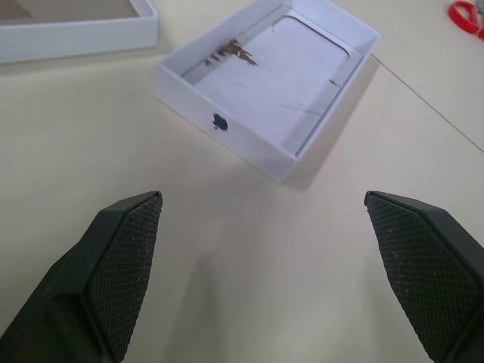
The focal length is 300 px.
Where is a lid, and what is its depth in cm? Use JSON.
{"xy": [271, 83], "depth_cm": 21.8}
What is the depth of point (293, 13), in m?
0.279
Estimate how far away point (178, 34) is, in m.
0.221
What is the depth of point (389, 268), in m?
0.088
